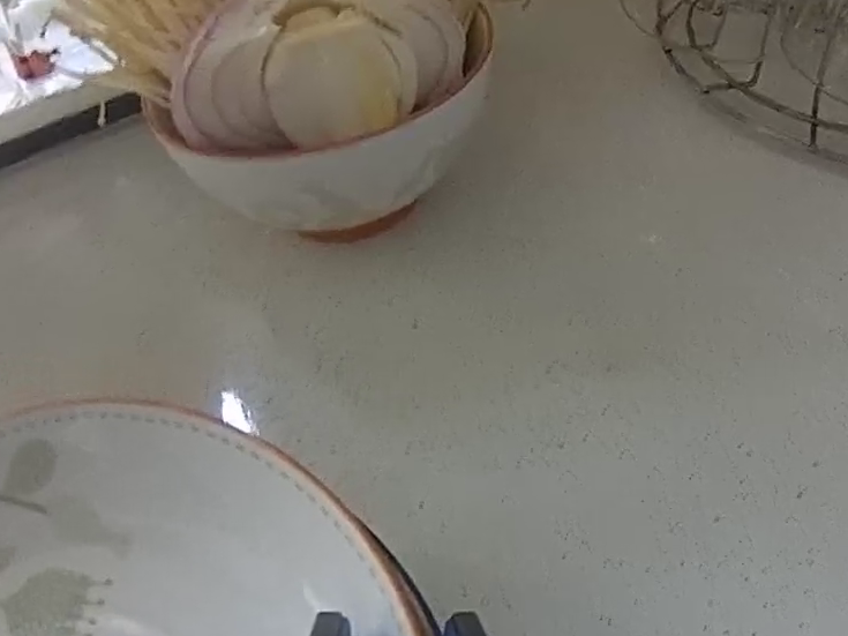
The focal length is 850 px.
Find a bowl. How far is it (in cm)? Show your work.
Pixel: (354, 191)
Edge pixels: (198, 187), (484, 104)
Apparent size = √((484 - 198)² + (187 - 104)²) = 298 px
Physical size ≈ 9.2 cm
Distance from the camera = focal length × physical size / apparent size = 850 × 9.2 / 298 = 26.2 cm
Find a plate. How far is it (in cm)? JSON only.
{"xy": [118, 544], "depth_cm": 19.5}
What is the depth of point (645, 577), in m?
0.22
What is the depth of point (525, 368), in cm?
25.9
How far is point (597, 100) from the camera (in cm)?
32.8
